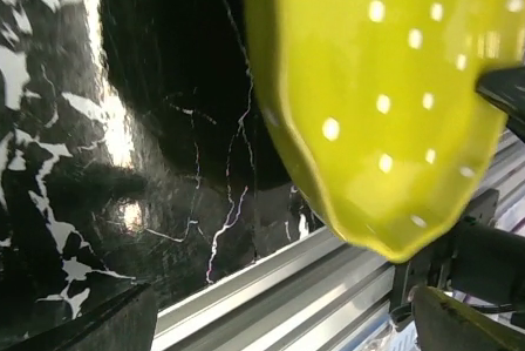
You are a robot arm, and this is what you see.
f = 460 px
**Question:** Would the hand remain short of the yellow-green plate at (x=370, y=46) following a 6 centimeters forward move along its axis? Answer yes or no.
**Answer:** Yes

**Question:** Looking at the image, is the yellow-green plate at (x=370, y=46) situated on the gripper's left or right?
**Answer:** Right

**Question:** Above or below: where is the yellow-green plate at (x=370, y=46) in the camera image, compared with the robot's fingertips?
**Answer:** Above

